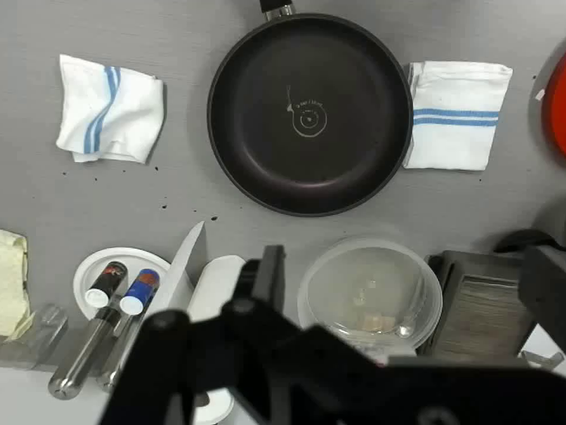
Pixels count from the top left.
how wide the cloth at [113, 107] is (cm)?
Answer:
It measures about 14.9 centimeters.
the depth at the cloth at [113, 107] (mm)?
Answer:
I'd say 659 millimeters.
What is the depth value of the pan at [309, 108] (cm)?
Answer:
Somewhere near 67.6 centimeters.
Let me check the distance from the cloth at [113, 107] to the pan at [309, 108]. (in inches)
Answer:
Roughly 11.8 inches in a straight line.
